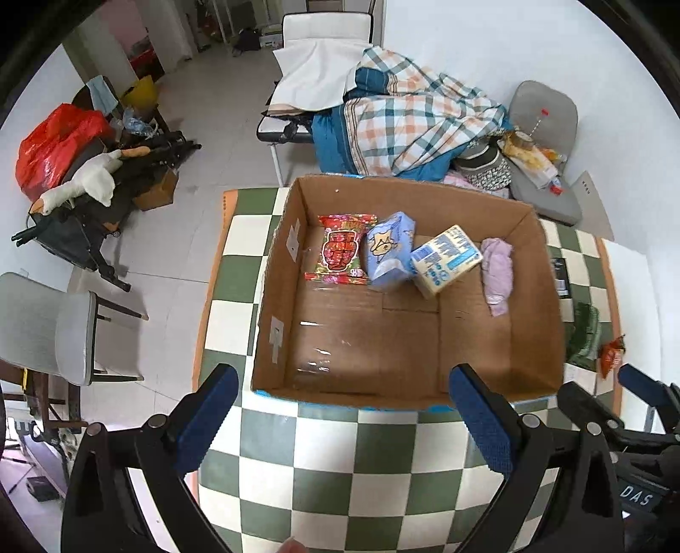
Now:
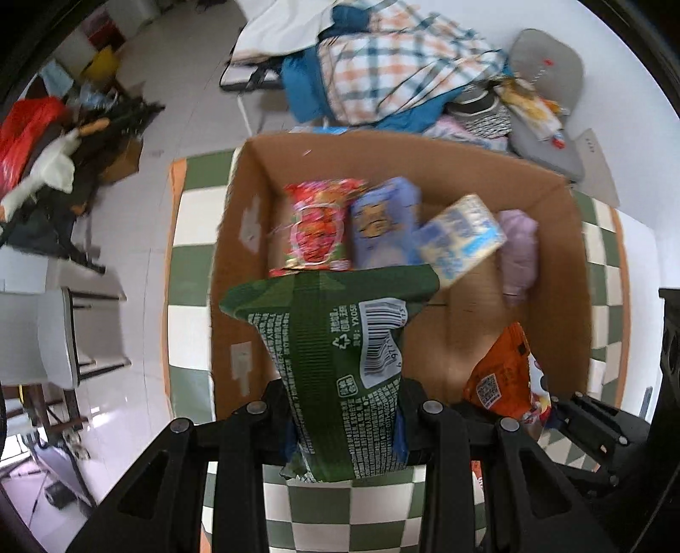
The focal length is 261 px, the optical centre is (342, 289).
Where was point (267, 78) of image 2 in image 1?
[298, 131]
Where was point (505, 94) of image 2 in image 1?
[505, 147]
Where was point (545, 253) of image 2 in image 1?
[519, 271]
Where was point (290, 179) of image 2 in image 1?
[322, 211]
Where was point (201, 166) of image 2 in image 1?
[249, 197]
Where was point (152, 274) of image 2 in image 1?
[177, 299]
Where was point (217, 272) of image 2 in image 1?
[271, 260]
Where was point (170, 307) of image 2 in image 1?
[214, 302]
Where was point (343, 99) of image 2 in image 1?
[364, 156]
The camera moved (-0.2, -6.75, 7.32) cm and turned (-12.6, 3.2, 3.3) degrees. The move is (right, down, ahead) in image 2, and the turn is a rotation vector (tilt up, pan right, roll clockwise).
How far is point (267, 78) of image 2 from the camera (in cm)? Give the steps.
Same point in image 1: (298, 131)
Lens distortion: too large to triangulate
Depth ≈ 61.4 cm
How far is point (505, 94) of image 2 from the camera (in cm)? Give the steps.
Same point in image 1: (505, 147)
Lens distortion: too large to triangulate
Depth ≈ 58.9 cm
